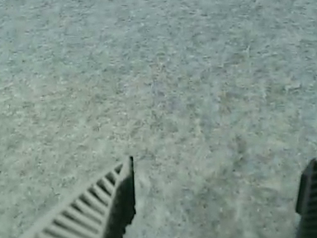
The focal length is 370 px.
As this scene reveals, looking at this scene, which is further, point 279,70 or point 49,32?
point 49,32

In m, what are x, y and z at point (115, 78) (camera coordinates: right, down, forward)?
(-0.038, -0.036, 0.326)

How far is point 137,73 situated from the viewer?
326 mm

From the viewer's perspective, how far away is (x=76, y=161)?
269 mm

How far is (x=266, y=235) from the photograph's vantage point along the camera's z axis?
0.213 m

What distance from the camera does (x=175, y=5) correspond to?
395 mm

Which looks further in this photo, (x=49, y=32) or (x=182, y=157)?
(x=49, y=32)

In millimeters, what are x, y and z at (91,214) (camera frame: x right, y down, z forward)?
(-17, 24, 98)

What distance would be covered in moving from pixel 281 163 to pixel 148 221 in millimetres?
94

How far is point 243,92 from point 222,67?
0.116 feet

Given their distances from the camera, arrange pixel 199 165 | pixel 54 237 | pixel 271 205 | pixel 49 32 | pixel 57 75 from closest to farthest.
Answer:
1. pixel 54 237
2. pixel 271 205
3. pixel 199 165
4. pixel 57 75
5. pixel 49 32

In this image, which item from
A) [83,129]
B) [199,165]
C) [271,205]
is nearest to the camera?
[271,205]

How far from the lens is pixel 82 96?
316 mm

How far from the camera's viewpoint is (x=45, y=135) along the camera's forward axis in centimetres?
29.1

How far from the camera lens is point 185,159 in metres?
0.256

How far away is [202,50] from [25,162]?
6.93 inches

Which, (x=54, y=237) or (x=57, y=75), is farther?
(x=57, y=75)

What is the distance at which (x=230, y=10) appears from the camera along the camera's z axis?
1.225 ft

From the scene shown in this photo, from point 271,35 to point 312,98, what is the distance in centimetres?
8.7

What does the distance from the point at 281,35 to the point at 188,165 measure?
6.50 inches

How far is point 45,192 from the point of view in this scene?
0.836 feet

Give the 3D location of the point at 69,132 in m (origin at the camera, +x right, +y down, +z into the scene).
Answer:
(-0.068, 0.010, 0.289)

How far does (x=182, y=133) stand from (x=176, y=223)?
7.0 centimetres
